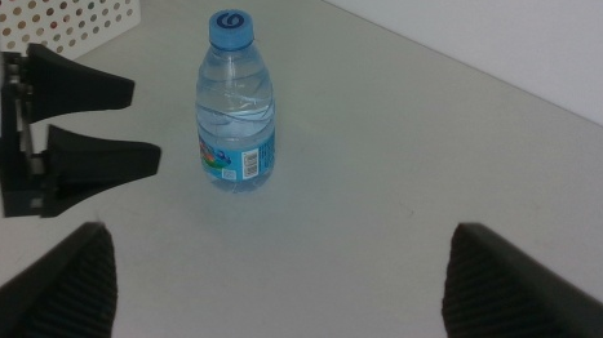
**Question:** Set down on a tray, which would leave less free space on it, the bottle at (x=234, y=87) or the blue cap at (x=231, y=21)?
**Answer:** the bottle

**Question:** The bottle at (x=234, y=87) is smaller than the blue cap at (x=231, y=21) in real life: false or true?
**Answer:** false

